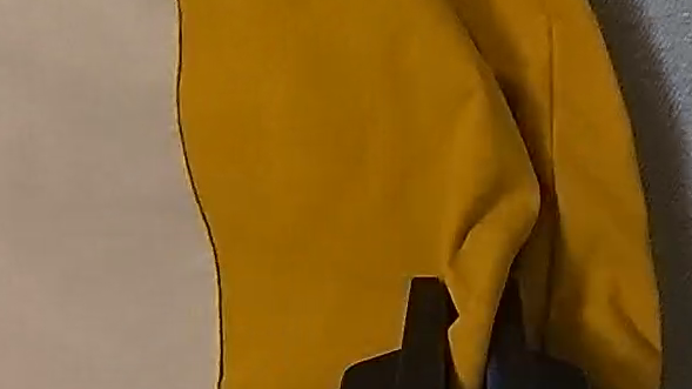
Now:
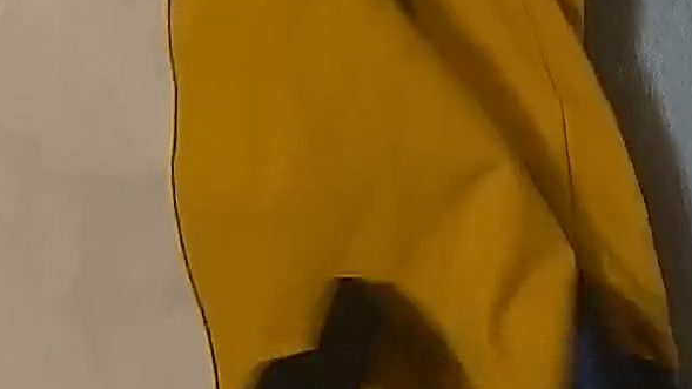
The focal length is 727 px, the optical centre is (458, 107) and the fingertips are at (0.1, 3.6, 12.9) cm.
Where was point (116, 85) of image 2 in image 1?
[118, 17]
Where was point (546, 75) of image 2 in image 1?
out of view
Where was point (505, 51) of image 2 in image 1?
out of view
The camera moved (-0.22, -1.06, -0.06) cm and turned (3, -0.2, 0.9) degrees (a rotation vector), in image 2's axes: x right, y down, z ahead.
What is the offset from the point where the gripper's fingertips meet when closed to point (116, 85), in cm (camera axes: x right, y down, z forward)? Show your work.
In image 1: (118, 17)
Lens distortion: too large to triangulate
Estimated depth ≈ 16.8 cm
Right of the camera ≈ -8.6 cm
Down from the camera ≈ -0.6 cm
From the fingertips = (right, down, depth) − fingertips = (-8.6, -0.6, 16.8) − (0.1, 3.6, 12.9) = (-8.7, -4.2, 3.9) cm
Between the fingers? no
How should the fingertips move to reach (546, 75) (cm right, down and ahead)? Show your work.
In image 1: out of view, so can't triangulate
Estimated depth ≈ 14.6 cm
Right of the camera = (x − centre x) × depth ÷ focal length = (546 − 458) × 14.6 ÷ 727 = 1.8 cm
Down from the camera = (y − centre y) × depth ÷ focal length = (75 − 107) × 14.6 ÷ 727 = -0.6 cm
From the fingertips = (right, down, depth) − fingertips = (1.8, -0.6, 14.6) − (0.1, 3.6, 12.9) = (1.7, -4.2, 1.7) cm
Between the fingers? no
